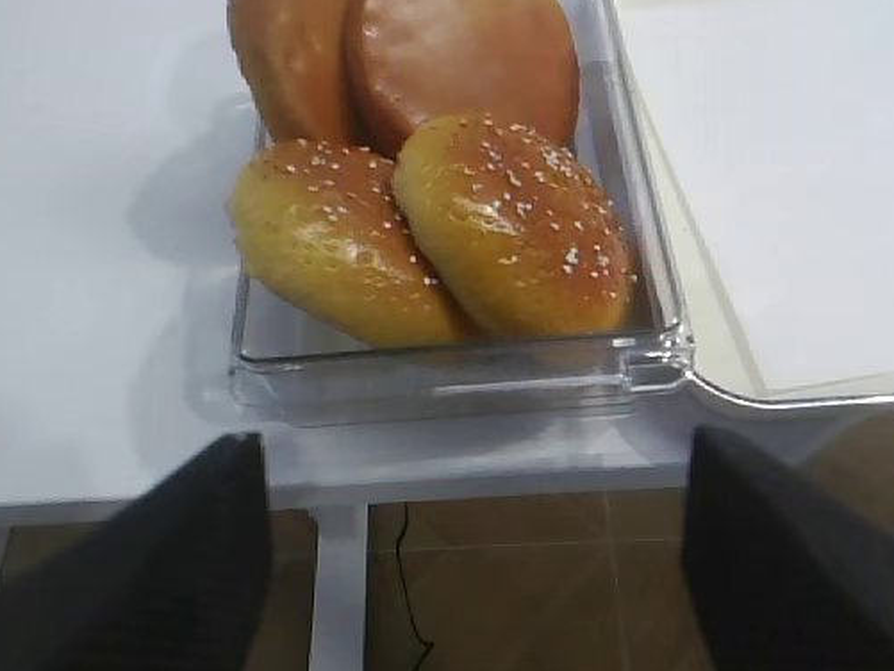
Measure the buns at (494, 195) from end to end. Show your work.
True size ≈ 8.1 cm
Edge pixels: (441, 119), (591, 334)
Size in the image = √((591 − 441)² + (334 − 119)²) = 262 px
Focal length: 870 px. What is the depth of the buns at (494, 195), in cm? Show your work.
Distance from the camera = focal length × true size ÷ size in the image = 870 × 8.1 ÷ 262 = 26.9 cm
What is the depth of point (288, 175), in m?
0.25
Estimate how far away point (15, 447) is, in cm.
29.8
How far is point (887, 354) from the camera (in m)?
0.30
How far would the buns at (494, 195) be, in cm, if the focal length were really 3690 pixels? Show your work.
Distance from the camera = focal length × true size ÷ size in the image = 3690 × 8.1 ÷ 262 = 114.1 cm
